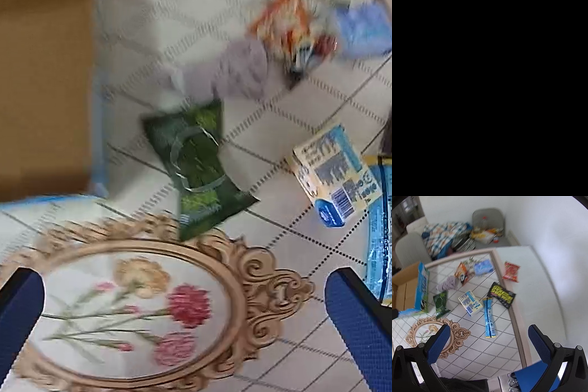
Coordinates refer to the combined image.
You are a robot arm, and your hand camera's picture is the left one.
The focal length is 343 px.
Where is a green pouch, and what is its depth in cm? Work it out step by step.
Pixel: (196, 164)
Opposite edges: (180, 107), (219, 222)
Span in pixels = √((219 − 180)² + (222 − 107)²) = 121 px
True span ≈ 11.4 cm
Distance from the camera = focal length × true span / span in pixels = 343 × 11.4 / 121 = 32.3 cm
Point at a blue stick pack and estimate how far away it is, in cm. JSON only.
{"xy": [381, 230], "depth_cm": 31.4}
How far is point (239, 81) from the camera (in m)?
0.333
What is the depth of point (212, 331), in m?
0.312
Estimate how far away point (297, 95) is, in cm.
35.1
